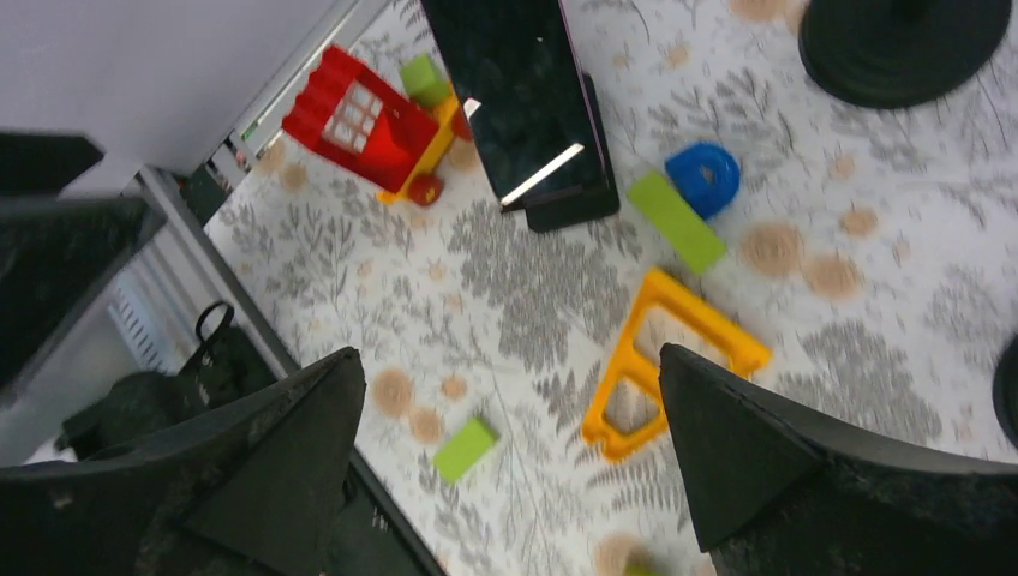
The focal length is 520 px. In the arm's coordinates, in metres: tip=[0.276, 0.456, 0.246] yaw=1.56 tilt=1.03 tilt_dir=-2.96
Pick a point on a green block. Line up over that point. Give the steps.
Green block: pixel (698, 245)
Going straight down, the gripper lands at: (615, 358)
Gap right in the picture ≈ 0.057 m
Gap up in the picture ≈ 0.073 m
Picture right, in the arm's axes = (cos(yaw), sin(yaw)) = (cos(1.56), sin(1.56)) = (0.011, 1.000)
Picture up, in the arm's axes = (-sin(yaw), cos(yaw)) = (-1.000, 0.011)
Move = gap right · picture right + gap up · picture up = 0.057 · (0.011, 1.000) + 0.073 · (-1.000, 0.011) = (-0.072, 0.058) m
Goal = tip + move = (0.276, 0.456) + (-0.072, 0.058) = (0.204, 0.514) m
Distance to move = √((-0.072)² + 0.058²) = 0.092 m
Already lined up (within 0.02 m)? 0.092 ≥ 0.02, so no
